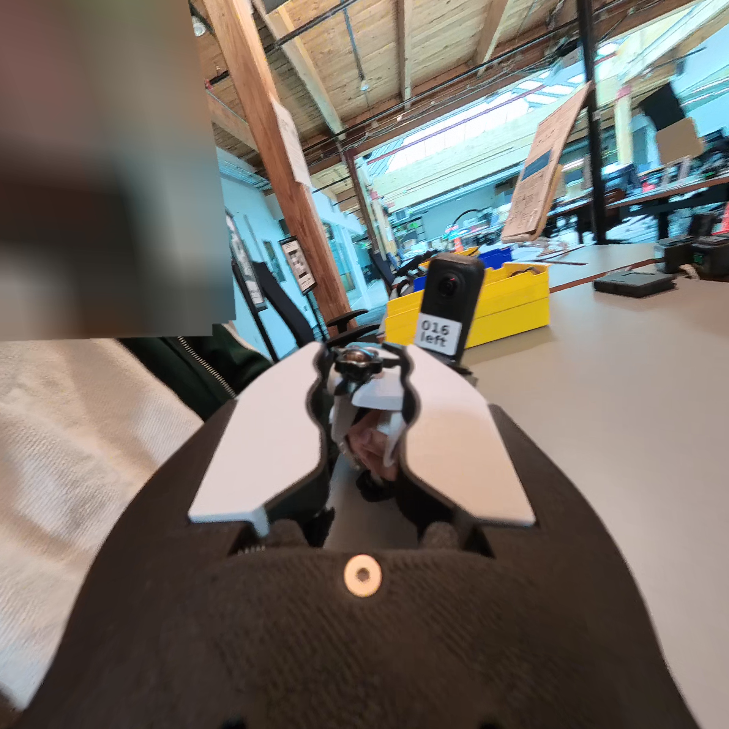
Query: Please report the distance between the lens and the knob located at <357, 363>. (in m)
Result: 0.134 m.
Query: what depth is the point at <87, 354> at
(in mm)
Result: 253 mm.
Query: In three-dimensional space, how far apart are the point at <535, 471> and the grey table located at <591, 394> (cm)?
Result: 31.5 cm.
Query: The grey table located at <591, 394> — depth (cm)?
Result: 32.0 cm.
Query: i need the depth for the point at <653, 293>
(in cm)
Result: 50.7 cm.
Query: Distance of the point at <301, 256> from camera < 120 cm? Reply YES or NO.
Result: NO.
